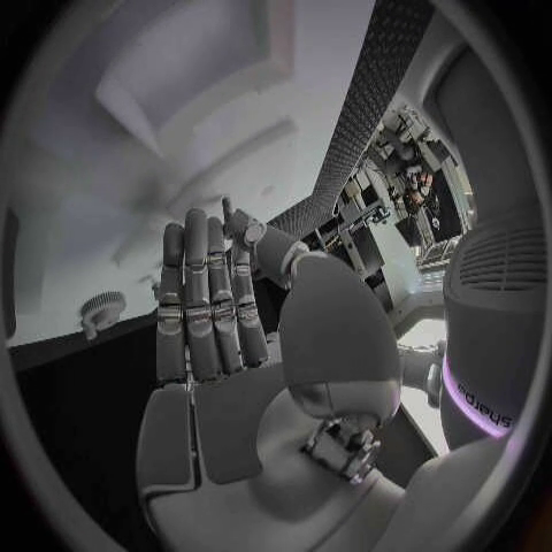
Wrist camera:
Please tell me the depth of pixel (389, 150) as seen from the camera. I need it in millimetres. ~1614 mm
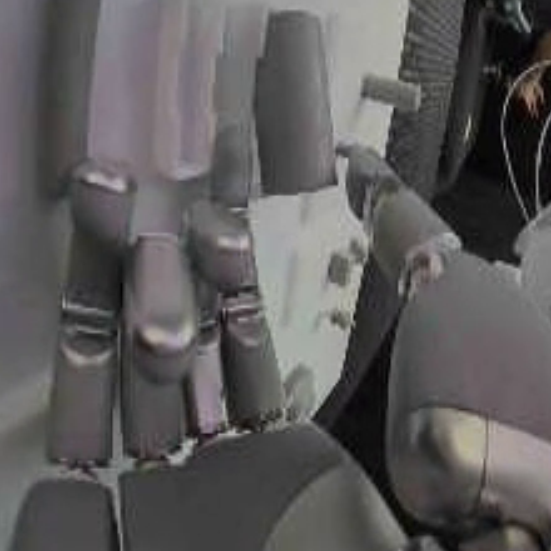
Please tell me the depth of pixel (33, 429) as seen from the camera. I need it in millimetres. ~106 mm
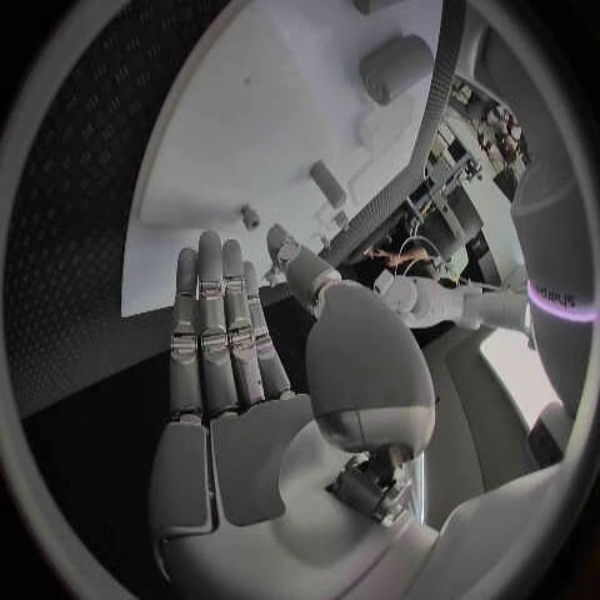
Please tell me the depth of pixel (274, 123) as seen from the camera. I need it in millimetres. ~93 mm
